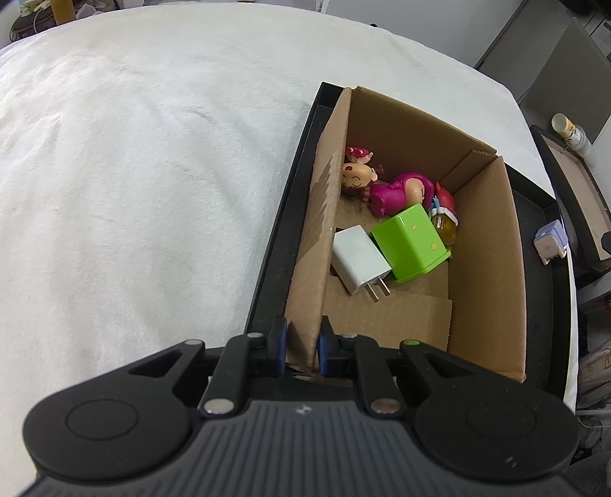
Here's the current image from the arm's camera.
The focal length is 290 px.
Distance of the black tray near (267, 275) relative to the white plug charger near (359, 264)?

Around 6.8 cm.

Distance of the small yellow toy near (447, 226) relative to the spot at pixel (346, 323)?

Around 12.7 cm.

Distance of the green cube near (412, 241) relative to the cardboard box near (485, 268)?

Around 7.2 cm.

Distance of the white bed near (134, 172) relative to the spot at pixel (337, 313)?

Around 21.8 cm.

Distance of the spot at pixel (129, 204) relative to the spot at pixel (489, 288)?

Around 30.4 cm.

Distance of the spot at pixel (90, 281) relative to the spot at pixel (479, 330)?

Around 31.0 cm.

